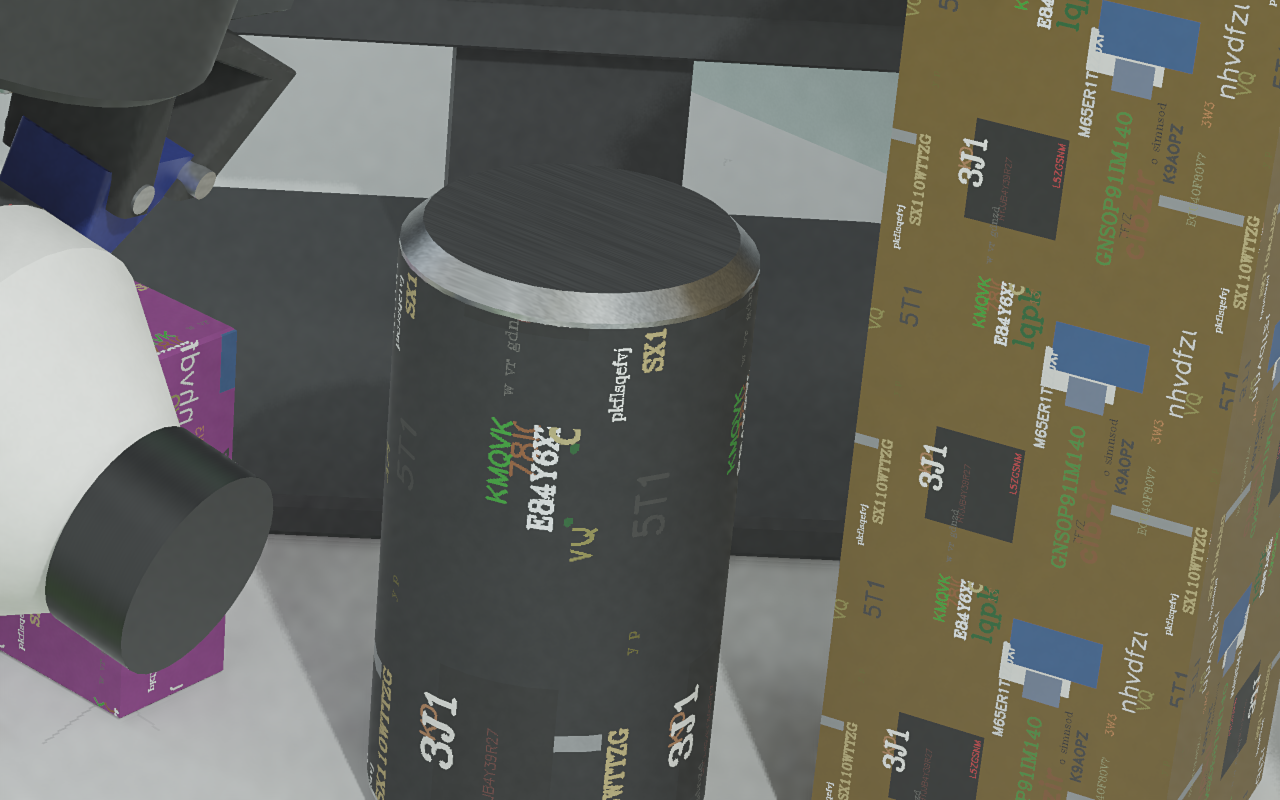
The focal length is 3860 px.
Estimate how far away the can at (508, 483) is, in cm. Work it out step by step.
Real span: about 6.5 cm
Endpoints: (384, 476), (735, 497)
Apparent span = sqrt((735 - 384)^2 + (497 - 476)^2) = 352 px
Depth = focal length * real span / apparent span = 3860 * 6.5 / 352 = 71.3 cm
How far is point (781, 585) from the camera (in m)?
0.84
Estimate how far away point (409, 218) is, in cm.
70.5
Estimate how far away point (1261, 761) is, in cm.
77.6
